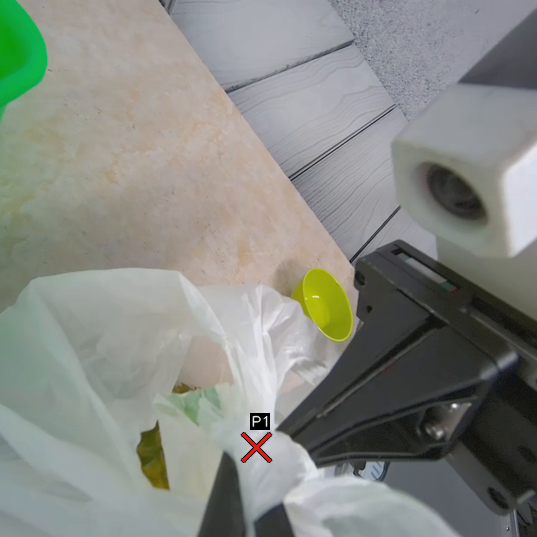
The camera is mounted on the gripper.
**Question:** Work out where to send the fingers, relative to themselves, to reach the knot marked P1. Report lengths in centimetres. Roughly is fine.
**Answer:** right 1 cm, up 1 cm and back 1 cm

